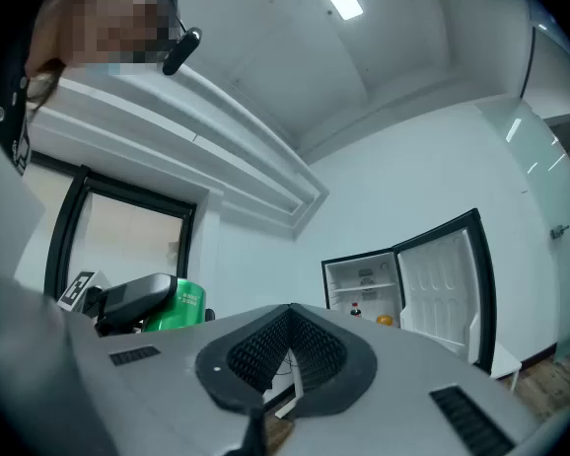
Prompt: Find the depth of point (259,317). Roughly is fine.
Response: 0.09 metres

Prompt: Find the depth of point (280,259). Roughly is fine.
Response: 1.41 metres

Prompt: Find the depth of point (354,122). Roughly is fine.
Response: 1.57 metres

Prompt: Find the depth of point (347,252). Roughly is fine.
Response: 1.20 metres

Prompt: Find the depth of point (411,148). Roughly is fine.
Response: 1.03 metres

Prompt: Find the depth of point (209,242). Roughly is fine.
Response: 0.87 metres

